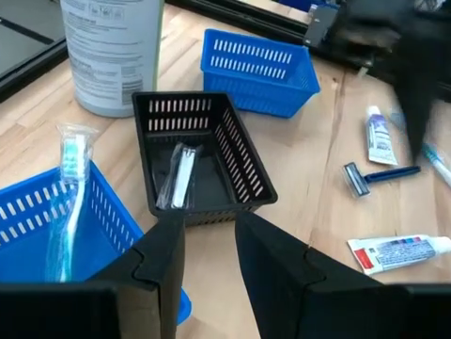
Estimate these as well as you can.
If the goal is to get the blue razor located at <360, 182> nearer the photo's vertical midline, should I tap its right or left side? right
If horizontal pixel positions are counted from the image's left edge, is the blue razor located at <360, 182>'s value larger or smaller than the gripper's? larger
